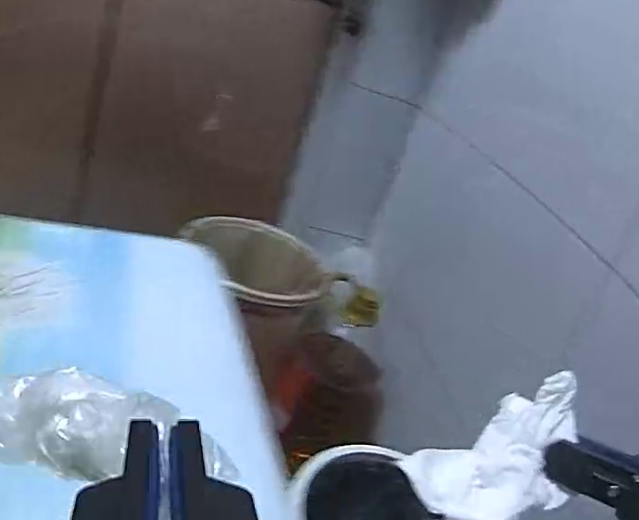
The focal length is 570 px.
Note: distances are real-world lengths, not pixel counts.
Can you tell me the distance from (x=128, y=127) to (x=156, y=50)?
0.594 feet

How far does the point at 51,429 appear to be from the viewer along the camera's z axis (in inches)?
5.71

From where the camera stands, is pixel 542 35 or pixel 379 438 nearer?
pixel 542 35

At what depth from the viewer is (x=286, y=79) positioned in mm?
1176

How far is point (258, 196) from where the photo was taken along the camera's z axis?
1.301 m

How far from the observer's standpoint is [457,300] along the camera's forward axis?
0.843 meters

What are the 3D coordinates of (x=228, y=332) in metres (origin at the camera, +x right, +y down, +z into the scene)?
(-0.076, 0.060, 0.468)

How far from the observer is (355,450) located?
0.694 m

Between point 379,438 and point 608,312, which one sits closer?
point 608,312

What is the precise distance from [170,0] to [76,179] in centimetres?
45.2

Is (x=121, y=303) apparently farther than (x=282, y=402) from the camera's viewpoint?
No

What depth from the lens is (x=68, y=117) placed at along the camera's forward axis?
3.614 feet

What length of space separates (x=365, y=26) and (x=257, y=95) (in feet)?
0.977

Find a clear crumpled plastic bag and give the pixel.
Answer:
(55, 418)

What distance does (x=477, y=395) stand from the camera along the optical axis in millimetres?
746

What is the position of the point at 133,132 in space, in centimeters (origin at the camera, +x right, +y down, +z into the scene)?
(-39.0, -28.0, 115.6)

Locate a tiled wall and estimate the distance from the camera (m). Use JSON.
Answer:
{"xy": [635, 172], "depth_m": 0.553}

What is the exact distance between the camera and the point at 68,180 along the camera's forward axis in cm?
117.1

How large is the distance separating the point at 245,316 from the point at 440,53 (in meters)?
0.605
